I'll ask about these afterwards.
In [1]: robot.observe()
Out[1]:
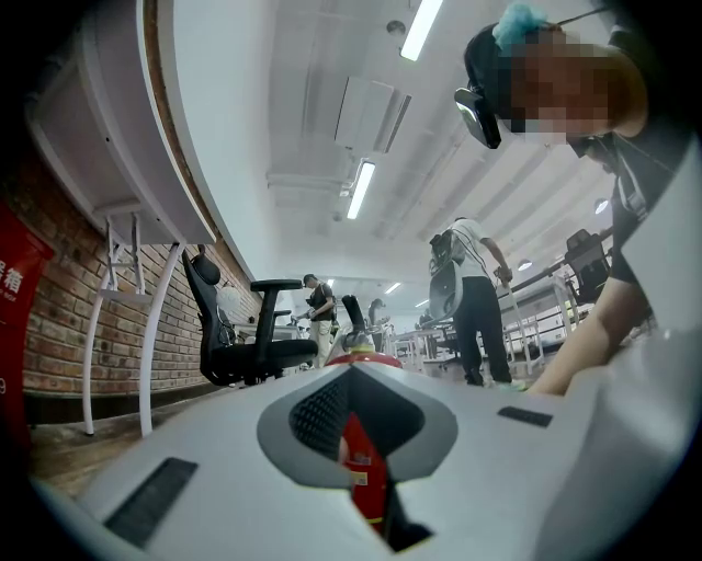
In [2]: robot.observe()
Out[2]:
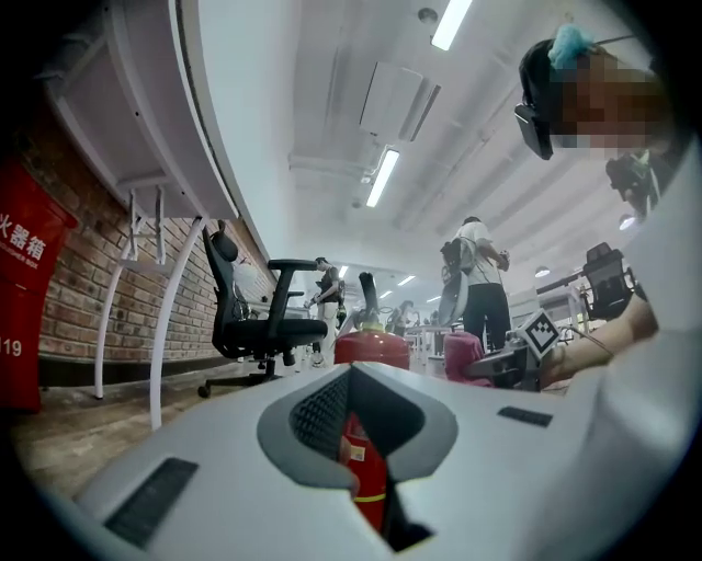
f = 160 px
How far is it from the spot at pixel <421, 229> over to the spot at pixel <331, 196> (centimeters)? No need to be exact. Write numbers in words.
Two hundred thirty-five centimetres
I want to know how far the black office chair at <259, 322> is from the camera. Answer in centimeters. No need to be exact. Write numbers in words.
Sixty-six centimetres
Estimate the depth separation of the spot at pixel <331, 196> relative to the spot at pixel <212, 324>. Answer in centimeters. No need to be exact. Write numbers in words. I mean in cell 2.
Two hundred centimetres
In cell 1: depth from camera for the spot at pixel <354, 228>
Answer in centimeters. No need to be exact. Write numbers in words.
Three hundred seventy-six centimetres
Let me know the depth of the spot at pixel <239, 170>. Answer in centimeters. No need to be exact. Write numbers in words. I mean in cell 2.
One hundred four centimetres
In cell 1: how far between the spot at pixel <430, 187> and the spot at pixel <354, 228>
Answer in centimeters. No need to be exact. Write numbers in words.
One hundred eighty-four centimetres
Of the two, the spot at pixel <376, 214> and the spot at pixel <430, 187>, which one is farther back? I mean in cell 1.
The spot at pixel <376, 214>
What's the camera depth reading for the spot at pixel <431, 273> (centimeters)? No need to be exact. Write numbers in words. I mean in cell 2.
Four hundred eighty-eight centimetres
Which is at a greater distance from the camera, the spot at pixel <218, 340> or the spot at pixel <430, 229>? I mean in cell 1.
The spot at pixel <430, 229>
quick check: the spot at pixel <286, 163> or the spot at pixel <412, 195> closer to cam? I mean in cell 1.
The spot at pixel <286, 163>
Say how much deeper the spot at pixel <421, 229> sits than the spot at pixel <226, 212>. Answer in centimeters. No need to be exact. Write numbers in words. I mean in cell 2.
Three hundred forty-eight centimetres
